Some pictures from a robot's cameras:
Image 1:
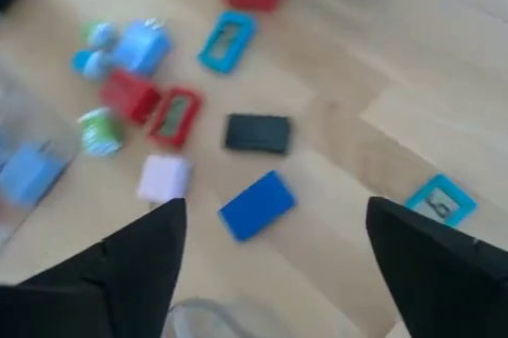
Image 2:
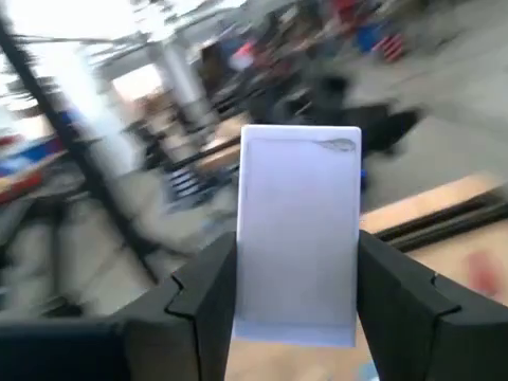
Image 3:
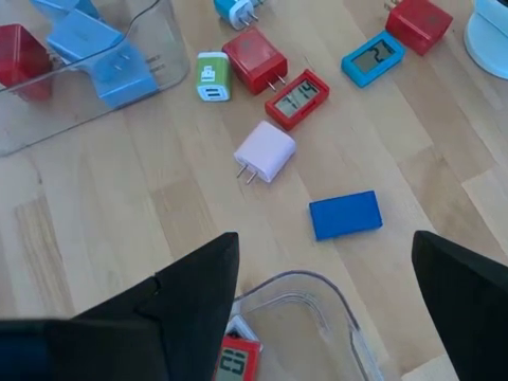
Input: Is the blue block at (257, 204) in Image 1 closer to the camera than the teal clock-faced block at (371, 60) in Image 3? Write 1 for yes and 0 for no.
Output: 1
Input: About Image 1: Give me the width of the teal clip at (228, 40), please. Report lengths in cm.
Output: 4.0 cm.
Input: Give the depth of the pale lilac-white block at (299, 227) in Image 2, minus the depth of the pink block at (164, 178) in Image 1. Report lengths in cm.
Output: -23.3 cm.
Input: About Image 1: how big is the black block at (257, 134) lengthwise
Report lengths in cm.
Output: 6.2 cm.
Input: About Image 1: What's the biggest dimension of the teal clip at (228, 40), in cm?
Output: 7.0 cm.
